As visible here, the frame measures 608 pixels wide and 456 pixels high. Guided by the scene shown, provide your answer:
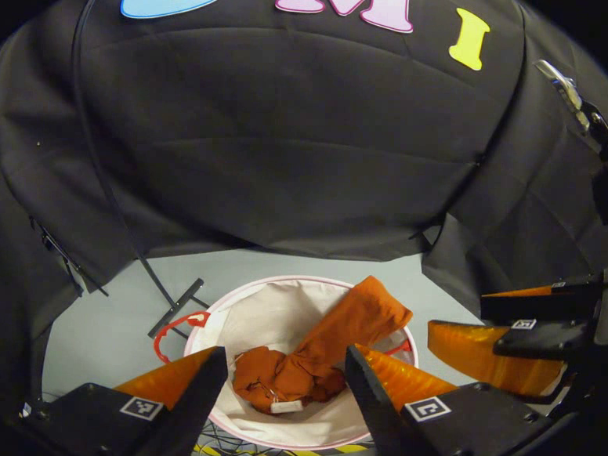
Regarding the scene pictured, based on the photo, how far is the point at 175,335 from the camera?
73.8cm

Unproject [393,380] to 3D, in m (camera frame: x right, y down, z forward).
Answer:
(0.046, 0.085, 0.097)

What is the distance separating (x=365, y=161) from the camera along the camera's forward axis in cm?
71.9

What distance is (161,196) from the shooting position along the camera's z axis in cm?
67.9

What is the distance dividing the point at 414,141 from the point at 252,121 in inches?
19.11

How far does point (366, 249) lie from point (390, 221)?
0.19m

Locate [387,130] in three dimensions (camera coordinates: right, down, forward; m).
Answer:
(0.243, -0.318, 0.644)

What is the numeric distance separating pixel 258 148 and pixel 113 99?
426 millimetres

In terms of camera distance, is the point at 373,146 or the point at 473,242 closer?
the point at 373,146

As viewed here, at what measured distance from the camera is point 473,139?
2.325 ft

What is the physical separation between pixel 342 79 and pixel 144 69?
0.47 meters

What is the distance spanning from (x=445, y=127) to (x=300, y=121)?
475 millimetres

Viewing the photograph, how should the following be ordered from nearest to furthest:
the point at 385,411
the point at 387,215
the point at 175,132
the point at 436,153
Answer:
the point at 385,411 → the point at 175,132 → the point at 436,153 → the point at 387,215

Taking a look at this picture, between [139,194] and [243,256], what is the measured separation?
1.699ft

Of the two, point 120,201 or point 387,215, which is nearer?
point 120,201

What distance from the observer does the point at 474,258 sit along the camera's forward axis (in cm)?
101.5

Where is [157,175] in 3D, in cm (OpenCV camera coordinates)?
(-41.9, -17.5, 61.8)

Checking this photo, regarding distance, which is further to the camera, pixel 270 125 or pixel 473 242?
pixel 473 242

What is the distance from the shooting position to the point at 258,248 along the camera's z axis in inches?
41.73

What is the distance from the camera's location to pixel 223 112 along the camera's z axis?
0.52 metres

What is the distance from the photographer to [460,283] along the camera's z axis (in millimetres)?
1100

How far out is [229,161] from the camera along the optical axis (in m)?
0.64

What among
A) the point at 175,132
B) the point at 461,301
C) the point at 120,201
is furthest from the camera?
the point at 461,301
